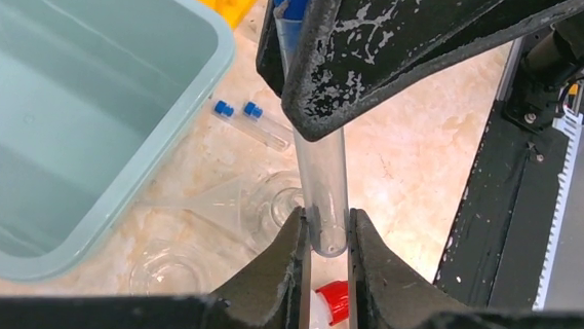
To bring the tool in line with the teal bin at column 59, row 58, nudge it left.
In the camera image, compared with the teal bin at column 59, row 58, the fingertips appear lower.
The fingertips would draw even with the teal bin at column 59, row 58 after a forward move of 0.265 metres.
